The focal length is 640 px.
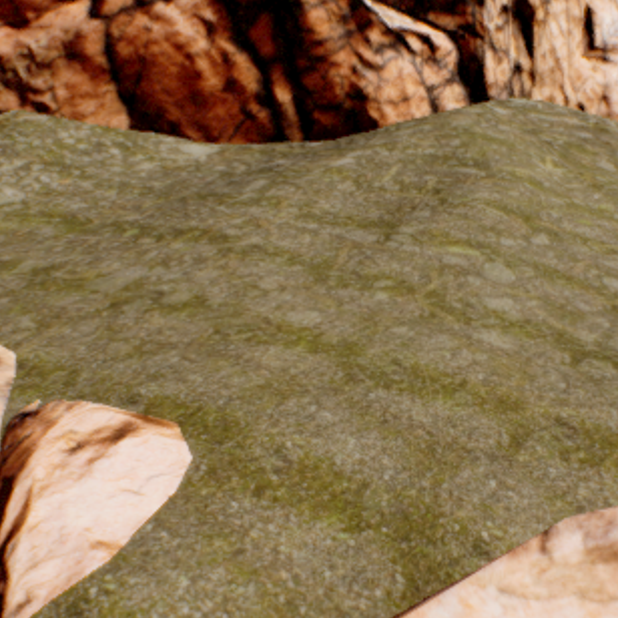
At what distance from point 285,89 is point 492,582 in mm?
26196

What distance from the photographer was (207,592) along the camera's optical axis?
6728 millimetres

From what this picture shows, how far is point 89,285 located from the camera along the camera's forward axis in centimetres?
1566

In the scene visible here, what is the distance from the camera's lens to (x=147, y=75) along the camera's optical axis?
29.1 meters

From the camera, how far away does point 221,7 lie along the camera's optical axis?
28.7 m

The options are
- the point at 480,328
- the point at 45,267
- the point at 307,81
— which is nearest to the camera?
the point at 480,328

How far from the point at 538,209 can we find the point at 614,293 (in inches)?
216

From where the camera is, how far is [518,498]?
309 inches

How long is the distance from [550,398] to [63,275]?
11.9 m

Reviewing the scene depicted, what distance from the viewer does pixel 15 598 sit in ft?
22.5

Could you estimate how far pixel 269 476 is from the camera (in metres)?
8.41

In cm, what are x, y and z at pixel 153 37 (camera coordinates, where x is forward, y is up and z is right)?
(2880, 1103, -600)

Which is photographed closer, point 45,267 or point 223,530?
point 223,530

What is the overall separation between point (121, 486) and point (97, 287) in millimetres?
8065

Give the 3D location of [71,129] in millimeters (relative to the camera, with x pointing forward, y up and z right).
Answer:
(28664, 7094, -9194)

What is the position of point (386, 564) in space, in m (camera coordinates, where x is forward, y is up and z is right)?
(7.04, -2.91, 0.90)

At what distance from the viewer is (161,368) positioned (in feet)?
37.7

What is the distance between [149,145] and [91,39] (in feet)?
15.7

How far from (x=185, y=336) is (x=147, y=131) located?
19451 mm

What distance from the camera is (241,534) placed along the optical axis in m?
7.48

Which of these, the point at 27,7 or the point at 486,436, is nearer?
the point at 486,436

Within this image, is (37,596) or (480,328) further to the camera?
(480,328)

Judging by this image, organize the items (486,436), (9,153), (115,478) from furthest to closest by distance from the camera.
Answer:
(9,153) > (486,436) > (115,478)
